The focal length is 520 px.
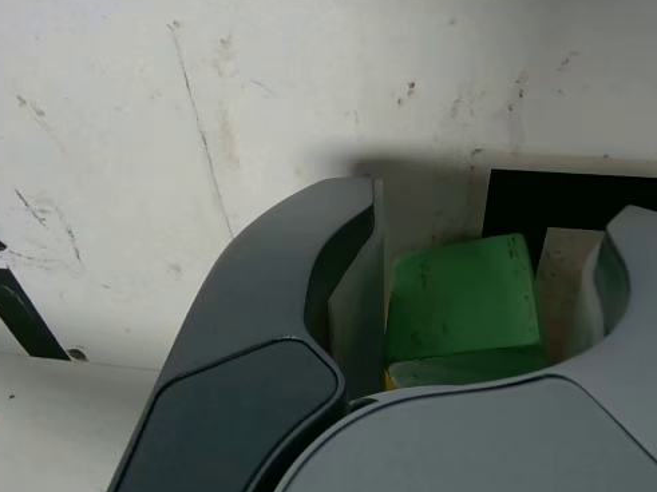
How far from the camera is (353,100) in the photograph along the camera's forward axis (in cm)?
13.2

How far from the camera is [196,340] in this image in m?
0.080

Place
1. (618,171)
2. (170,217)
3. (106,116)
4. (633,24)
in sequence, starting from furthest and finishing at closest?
(170,217) → (106,116) → (618,171) → (633,24)

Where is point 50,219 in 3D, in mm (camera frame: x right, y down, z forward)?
(-94, -9, 182)

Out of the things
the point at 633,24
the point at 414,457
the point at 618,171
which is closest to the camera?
the point at 414,457

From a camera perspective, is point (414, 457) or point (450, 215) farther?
point (450, 215)

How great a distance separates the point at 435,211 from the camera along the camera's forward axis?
15.0 cm

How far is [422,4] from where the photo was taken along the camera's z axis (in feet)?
0.371

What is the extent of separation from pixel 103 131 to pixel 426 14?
0.096m

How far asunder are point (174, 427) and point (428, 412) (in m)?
0.032

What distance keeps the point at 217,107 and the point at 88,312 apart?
0.385 ft

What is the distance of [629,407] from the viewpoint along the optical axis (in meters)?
0.058

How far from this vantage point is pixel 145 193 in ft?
0.545

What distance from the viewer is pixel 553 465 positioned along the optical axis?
0.053 metres

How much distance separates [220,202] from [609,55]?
0.112 m

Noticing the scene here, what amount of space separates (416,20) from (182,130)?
7.1 centimetres

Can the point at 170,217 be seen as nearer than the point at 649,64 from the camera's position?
No

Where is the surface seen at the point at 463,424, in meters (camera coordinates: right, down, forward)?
(0.016, 0.021, 0.059)

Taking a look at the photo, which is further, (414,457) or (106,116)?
(106,116)

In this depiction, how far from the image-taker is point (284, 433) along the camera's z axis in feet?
0.211

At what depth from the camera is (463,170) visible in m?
0.139

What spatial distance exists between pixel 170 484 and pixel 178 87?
10.6 cm

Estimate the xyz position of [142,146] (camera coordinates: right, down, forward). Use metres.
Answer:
(-0.053, -0.029, 0.154)
